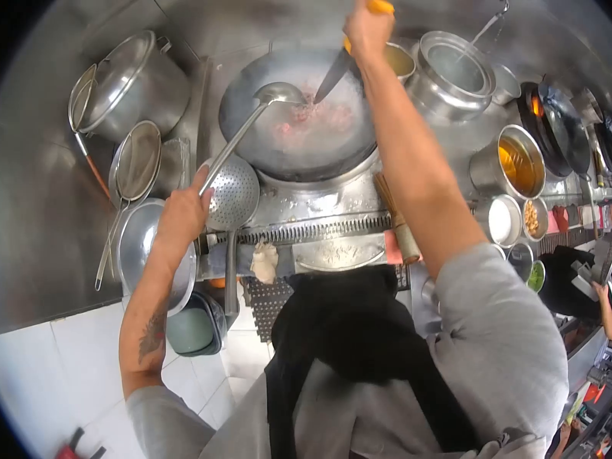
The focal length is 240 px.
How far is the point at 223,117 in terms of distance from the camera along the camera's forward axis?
530 mm

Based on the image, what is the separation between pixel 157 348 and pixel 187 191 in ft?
0.829

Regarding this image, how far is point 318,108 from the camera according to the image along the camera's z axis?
551 mm

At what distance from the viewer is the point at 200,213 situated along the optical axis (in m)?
0.352

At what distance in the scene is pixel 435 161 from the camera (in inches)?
9.95

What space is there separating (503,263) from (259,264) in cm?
54.3

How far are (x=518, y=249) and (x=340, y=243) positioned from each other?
0.672 meters

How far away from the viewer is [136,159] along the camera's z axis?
0.597 m

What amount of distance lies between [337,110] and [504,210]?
0.566 m

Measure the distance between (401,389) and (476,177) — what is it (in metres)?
0.799

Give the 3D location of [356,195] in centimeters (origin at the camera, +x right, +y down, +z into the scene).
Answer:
(15.9, -10.9, 72.0)

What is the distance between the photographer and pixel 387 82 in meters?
0.260

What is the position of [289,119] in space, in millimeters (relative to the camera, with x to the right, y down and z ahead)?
(-49, -294, 581)

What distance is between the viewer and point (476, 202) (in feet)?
2.199

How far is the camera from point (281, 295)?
143.5 centimetres

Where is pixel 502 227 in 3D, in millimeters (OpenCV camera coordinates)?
(574, -11, 509)

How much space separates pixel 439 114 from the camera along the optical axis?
0.717m

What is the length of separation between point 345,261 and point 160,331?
46.5 cm
